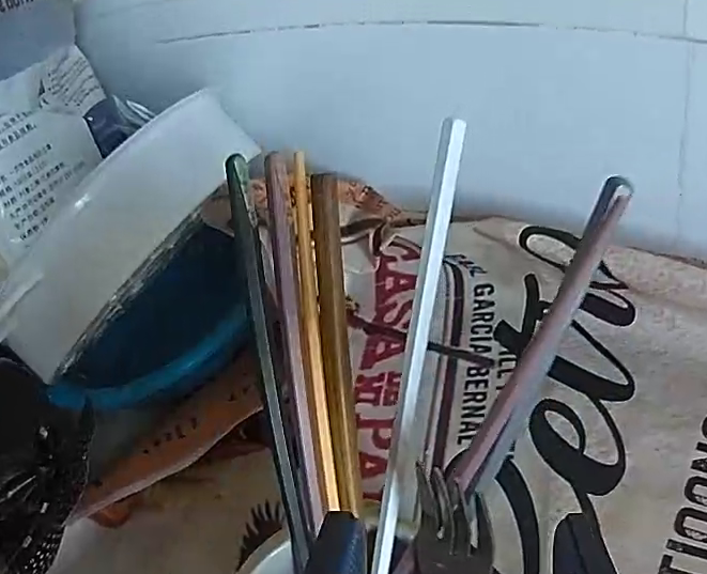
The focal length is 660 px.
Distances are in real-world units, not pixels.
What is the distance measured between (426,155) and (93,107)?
0.202m

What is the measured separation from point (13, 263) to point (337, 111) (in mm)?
201

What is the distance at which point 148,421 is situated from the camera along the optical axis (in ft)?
1.246

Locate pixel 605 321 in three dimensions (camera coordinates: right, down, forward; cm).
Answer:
(14.3, 1.8, 35.6)

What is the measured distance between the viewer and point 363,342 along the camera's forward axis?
0.402 metres

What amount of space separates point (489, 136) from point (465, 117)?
16 millimetres

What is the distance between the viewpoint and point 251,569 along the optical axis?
0.698 feet

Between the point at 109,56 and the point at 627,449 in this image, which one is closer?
the point at 627,449

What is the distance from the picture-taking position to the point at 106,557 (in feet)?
1.115

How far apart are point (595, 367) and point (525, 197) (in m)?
0.101

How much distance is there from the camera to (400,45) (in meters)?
0.328

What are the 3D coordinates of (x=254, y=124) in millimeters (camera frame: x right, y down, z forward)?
(-67, -108, 427)

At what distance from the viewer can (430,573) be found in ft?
0.612

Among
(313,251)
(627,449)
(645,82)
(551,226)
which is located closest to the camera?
(313,251)

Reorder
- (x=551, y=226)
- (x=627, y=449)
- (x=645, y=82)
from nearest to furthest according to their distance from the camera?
(x=645, y=82), (x=627, y=449), (x=551, y=226)

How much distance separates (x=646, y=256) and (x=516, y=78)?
4.24 inches

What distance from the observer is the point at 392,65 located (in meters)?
0.340

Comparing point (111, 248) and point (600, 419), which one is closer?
point (111, 248)

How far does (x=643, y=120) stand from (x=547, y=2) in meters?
0.072

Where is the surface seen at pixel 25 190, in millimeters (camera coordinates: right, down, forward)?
(-169, -53, 307)

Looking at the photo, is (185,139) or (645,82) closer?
(645,82)

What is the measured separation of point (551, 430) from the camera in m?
0.321

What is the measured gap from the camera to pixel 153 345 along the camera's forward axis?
1.200 feet
